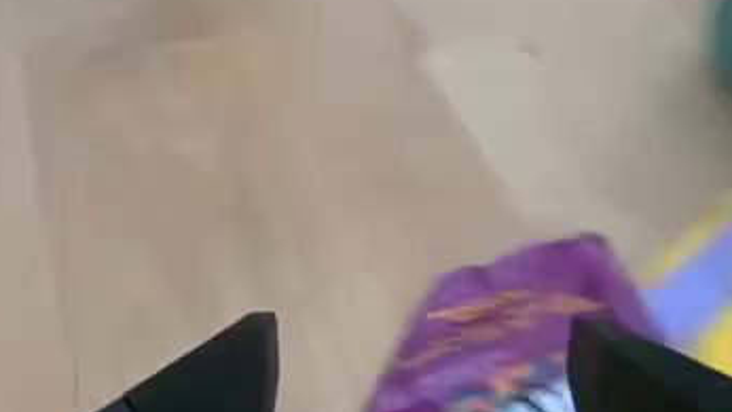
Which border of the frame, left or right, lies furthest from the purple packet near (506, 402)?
left
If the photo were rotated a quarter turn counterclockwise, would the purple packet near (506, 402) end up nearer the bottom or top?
top
